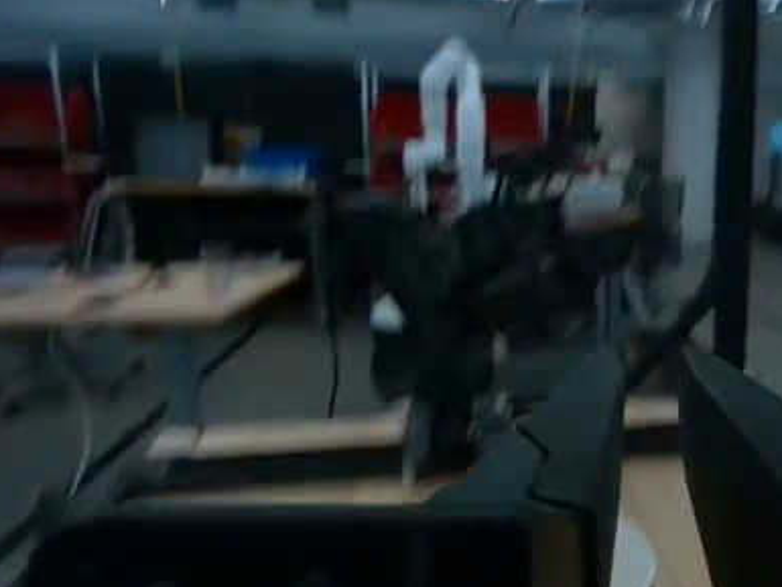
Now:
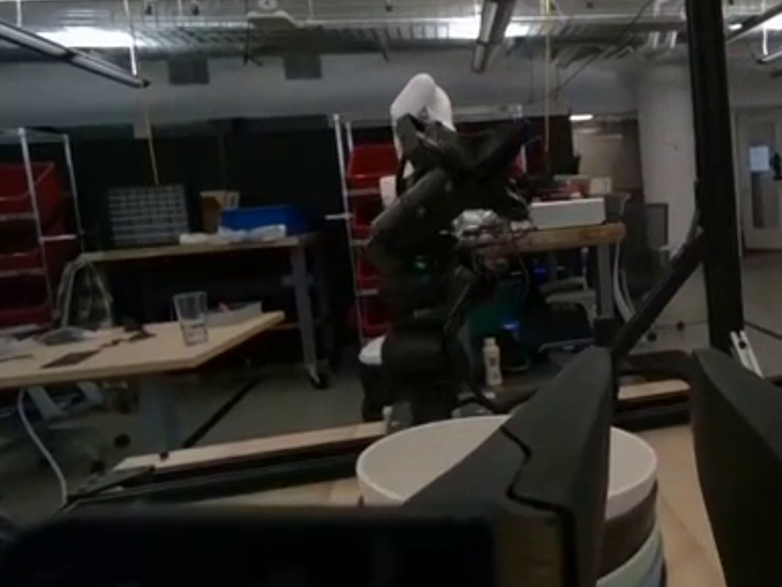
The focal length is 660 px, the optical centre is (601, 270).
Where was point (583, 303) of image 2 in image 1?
[593, 286]
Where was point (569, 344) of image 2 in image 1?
[574, 319]
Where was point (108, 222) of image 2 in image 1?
[133, 151]
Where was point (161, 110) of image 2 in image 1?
[190, 39]
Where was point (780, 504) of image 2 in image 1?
on the gripper
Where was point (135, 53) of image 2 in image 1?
out of view
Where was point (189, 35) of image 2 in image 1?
out of view
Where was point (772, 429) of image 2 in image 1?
on the gripper
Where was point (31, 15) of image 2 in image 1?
out of view
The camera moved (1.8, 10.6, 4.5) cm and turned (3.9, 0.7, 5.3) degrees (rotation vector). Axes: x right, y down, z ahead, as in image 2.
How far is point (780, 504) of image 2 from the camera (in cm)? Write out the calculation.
Same point in image 1: it moves with the camera, so can't triangulate
Depth by eye: about 6.9 cm
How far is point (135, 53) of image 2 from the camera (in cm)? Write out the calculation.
Same point in image 1: out of view, so can't triangulate
Depth by eye: about 471.7 cm
